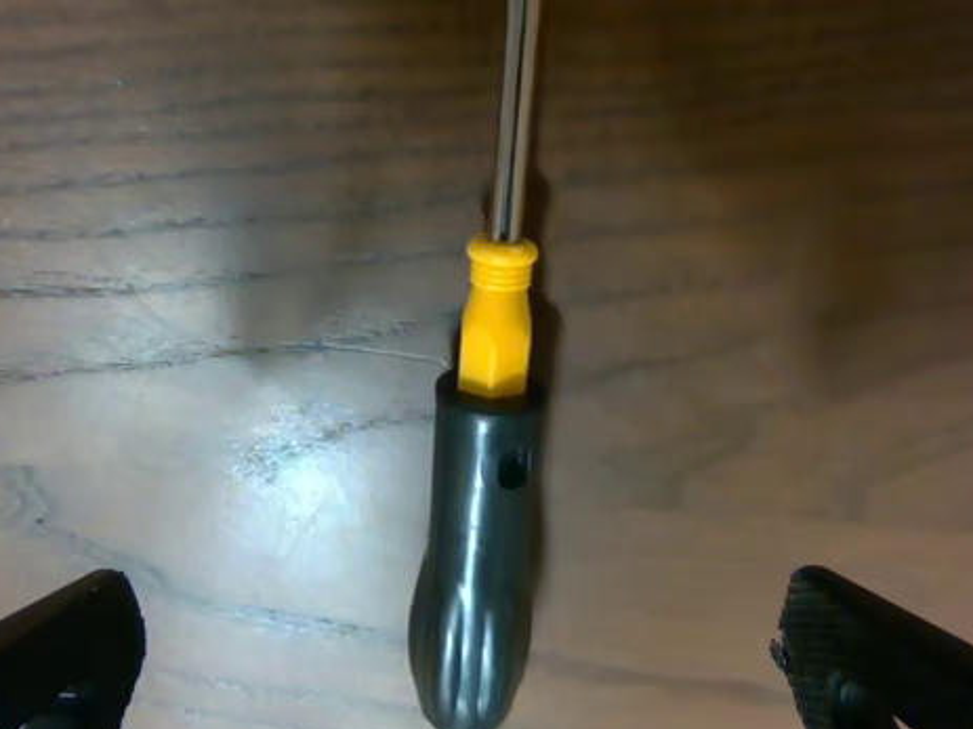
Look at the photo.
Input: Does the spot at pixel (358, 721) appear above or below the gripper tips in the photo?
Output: below
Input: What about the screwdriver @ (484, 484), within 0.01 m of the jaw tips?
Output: no
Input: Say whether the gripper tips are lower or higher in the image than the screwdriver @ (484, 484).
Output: lower
